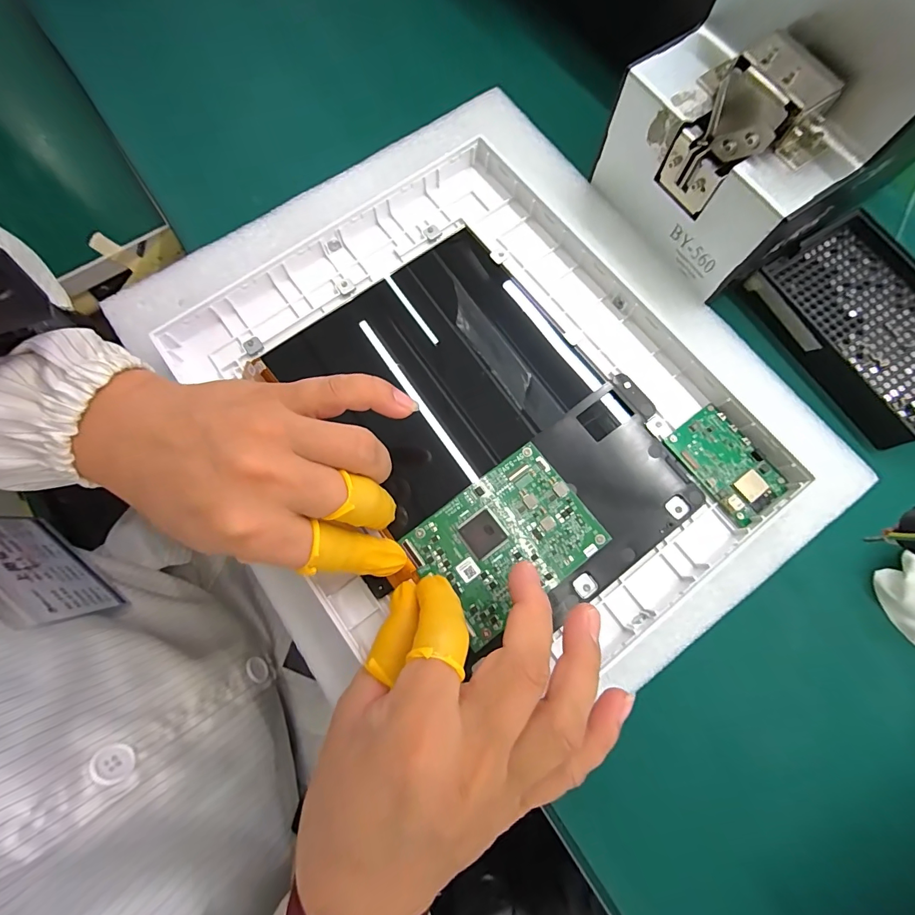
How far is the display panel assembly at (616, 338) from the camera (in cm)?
25.7
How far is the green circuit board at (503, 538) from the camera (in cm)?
22.6
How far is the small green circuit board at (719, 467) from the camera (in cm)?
24.0
